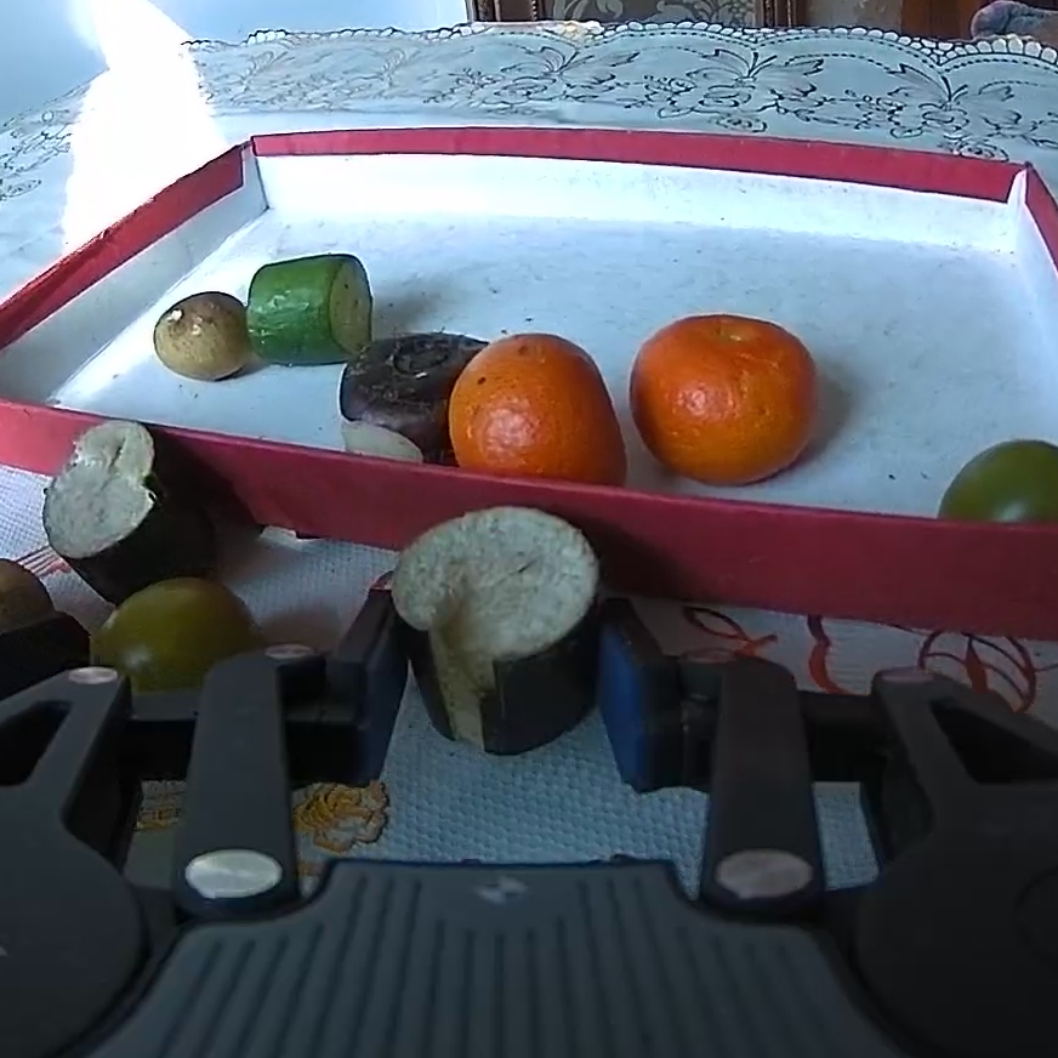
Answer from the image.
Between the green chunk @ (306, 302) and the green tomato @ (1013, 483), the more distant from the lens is the green chunk.
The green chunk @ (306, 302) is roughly 3.8 centimetres across.
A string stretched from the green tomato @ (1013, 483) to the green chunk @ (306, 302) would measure 18.8 centimetres.
